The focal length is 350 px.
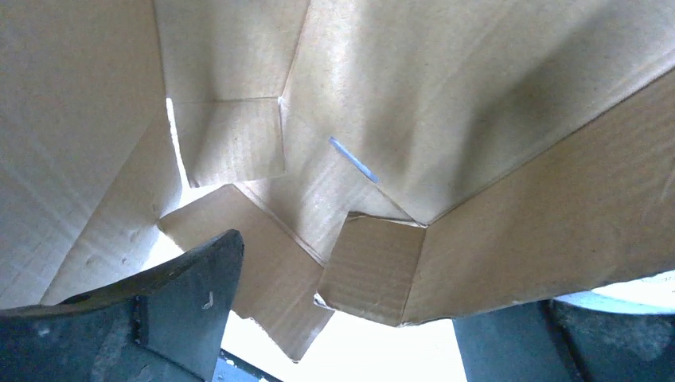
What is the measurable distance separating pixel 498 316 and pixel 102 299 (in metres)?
0.10

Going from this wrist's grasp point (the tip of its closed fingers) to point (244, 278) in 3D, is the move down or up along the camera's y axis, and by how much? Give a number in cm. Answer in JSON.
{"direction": "down", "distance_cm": 2.1}

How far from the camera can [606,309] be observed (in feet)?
0.20

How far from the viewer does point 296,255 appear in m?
0.18

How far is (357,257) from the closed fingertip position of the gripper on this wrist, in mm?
13

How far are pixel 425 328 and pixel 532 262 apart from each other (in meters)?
0.10

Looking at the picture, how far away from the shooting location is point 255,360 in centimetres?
20.2

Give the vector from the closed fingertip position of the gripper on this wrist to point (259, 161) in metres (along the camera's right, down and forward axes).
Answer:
(-0.038, -0.035, 0.017)

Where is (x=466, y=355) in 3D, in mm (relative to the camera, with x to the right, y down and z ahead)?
(43, 55, 117)

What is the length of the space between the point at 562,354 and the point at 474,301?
3.3 cm

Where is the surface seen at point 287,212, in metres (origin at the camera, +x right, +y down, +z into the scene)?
(-0.027, 0.009, 0.178)

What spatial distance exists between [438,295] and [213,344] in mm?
78

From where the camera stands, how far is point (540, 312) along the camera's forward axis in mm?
73

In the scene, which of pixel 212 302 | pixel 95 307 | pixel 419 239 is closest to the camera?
pixel 95 307

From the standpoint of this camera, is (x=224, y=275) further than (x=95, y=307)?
Yes

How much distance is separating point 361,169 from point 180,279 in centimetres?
9.3

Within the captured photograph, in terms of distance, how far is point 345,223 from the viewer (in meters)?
0.17

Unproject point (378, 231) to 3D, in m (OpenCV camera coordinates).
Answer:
(0.017, 0.017, 0.158)

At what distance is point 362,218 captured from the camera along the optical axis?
165 mm

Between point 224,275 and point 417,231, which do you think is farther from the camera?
point 417,231

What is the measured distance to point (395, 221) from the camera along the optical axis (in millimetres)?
162

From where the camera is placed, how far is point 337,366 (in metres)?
0.19

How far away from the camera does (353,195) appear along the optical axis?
0.547 feet

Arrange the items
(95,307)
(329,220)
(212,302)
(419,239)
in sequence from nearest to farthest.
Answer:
(95,307) → (212,302) → (419,239) → (329,220)

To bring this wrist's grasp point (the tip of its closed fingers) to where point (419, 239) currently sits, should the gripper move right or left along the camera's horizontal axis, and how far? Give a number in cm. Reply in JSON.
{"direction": "right", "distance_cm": 3.5}

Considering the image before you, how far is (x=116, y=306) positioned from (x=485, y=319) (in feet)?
0.31
